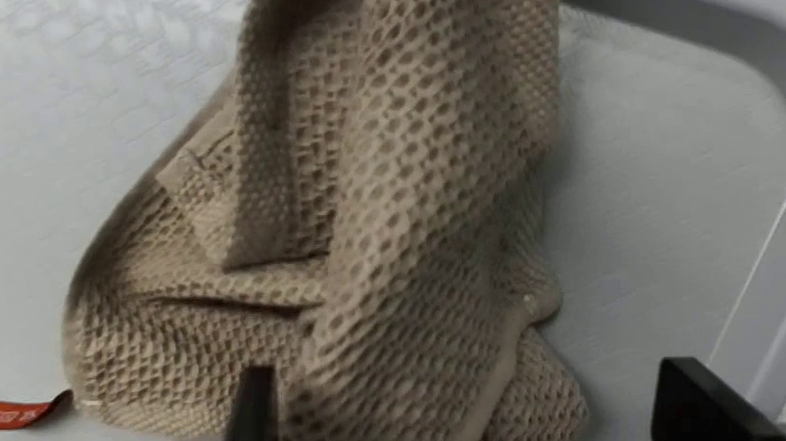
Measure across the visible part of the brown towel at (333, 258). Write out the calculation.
True span ≈ 15.4 cm
Edge pixels: (84, 258), (544, 258)
Apparent span = 544 - 84 = 460 px
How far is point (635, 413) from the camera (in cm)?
24.4
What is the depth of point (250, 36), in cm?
19.9
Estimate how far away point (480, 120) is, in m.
0.174
